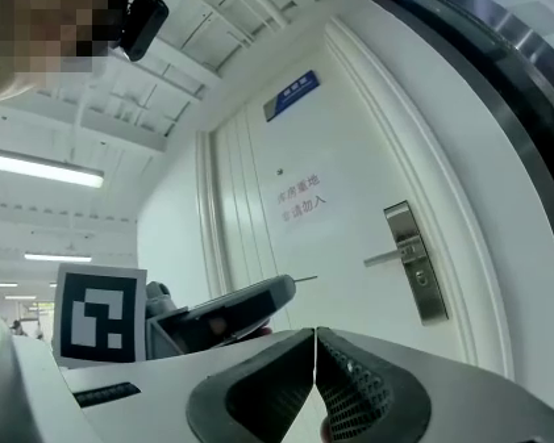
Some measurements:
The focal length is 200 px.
Please compare the point at (266, 372) and the point at (349, 226) and say which is nearer to the camera. point at (266, 372)
Where along the depth axis is the point at (344, 134), counting from the camera, in mm? Digits only. 616
Tell me the distance from the viewpoint to the point at (201, 151). Report lengths in mm. Digits only. 1142
The point at (180, 288) to the point at (349, 226), how far, in mm? Digits only. 1025
Measure how far the point at (274, 104) and the point at (449, 305) are from each other. Report lengths in mm. Digits only. 1013
If I'm looking through this camera, how far away is the point at (180, 288), in mm? Digits only. 1104
Length of the straight line joining the point at (344, 134) and the point at (201, 151), in mm? Digits only. 858
